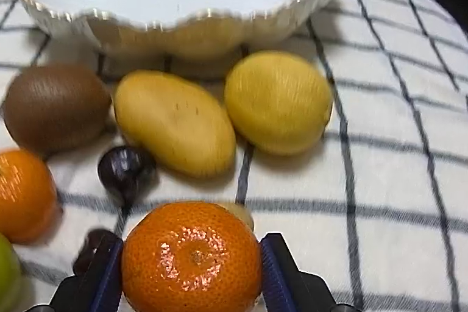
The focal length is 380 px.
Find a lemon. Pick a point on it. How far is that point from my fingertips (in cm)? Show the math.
Where the fingertips would meet: at (193, 247), depth ≈ 12.9 cm
Lemon: at (278, 100), depth ≈ 18.4 cm
Ahead = object depth - fingertip depth = 18.4 - 12.9 = 5.5 cm
Right of the fingertips ≈ 4.3 cm
Down from the fingertips ≈ -5.8 cm
Straight-line distance = √(ahead² + right² + down²) = √(5.5² + 4.3² + (-5.8)²) = 9.1 cm
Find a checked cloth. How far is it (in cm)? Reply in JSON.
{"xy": [414, 210], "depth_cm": 18.8}
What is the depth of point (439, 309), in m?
0.150
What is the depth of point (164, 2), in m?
0.316
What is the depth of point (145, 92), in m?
0.203
